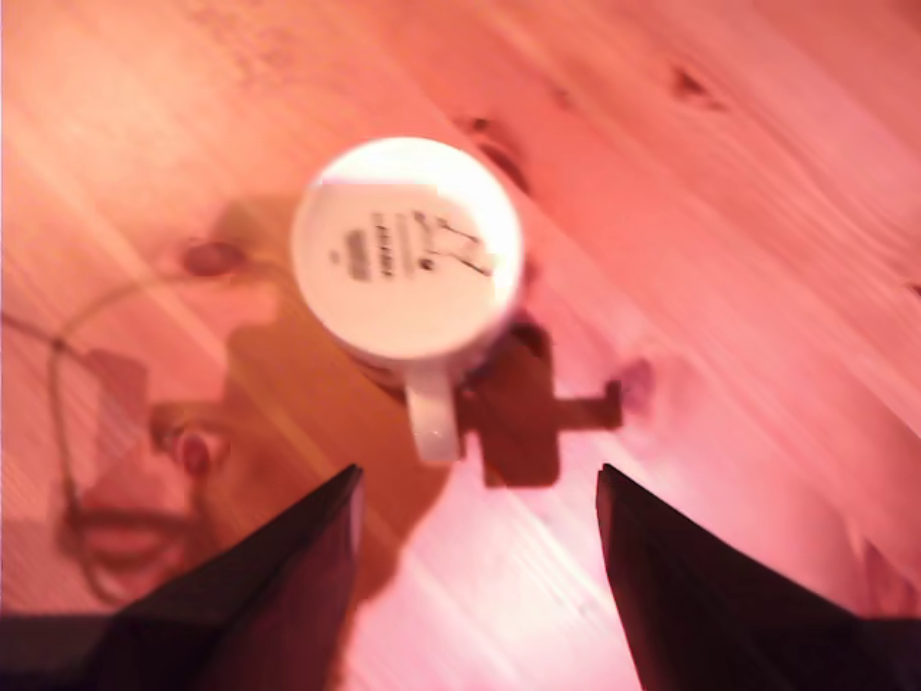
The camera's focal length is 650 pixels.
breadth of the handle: 15 millimeters
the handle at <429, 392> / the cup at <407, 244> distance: 50 millimeters
